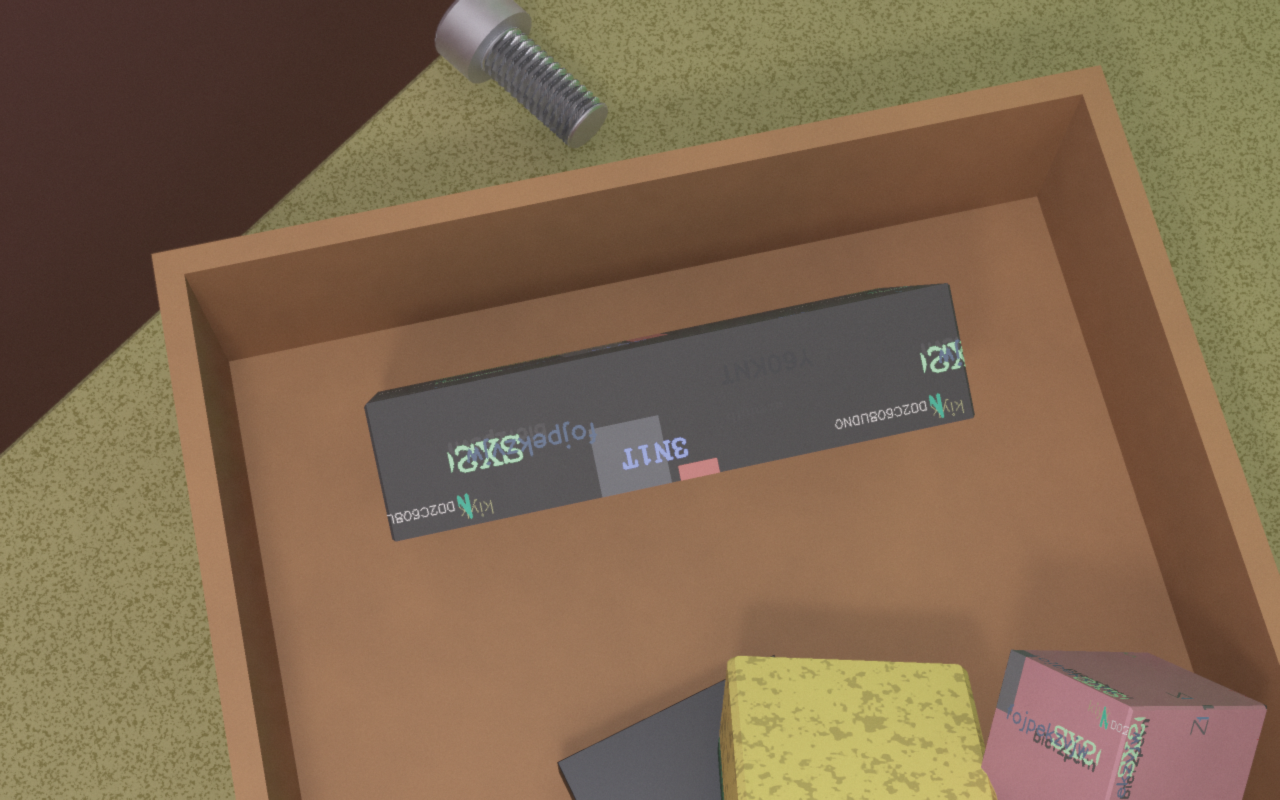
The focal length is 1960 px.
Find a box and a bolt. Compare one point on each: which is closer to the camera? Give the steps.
Box: pixel (667, 407), depth ≈ 55.6 cm
Bolt: pixel (518, 66), depth ≈ 67.6 cm
Depths: 55.6 < 67.6
Answer: box
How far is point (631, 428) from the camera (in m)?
0.555
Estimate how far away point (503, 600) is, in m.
0.630
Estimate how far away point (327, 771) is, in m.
0.611
